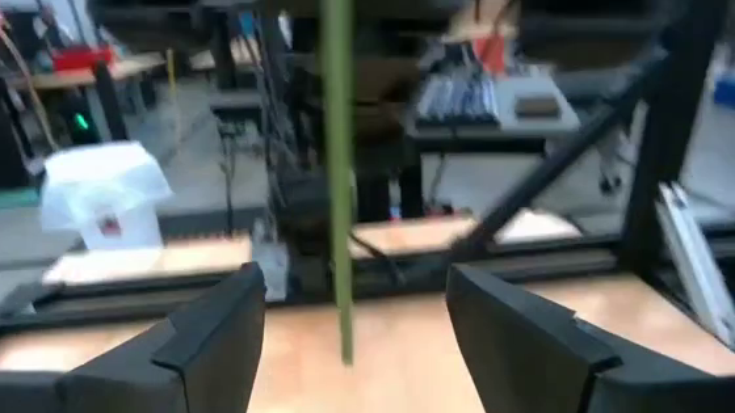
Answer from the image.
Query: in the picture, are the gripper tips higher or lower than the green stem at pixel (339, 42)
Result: lower
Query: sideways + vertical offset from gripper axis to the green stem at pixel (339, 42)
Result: left 3 millimetres / up 62 millimetres
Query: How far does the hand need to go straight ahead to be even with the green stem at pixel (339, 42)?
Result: 67 millimetres
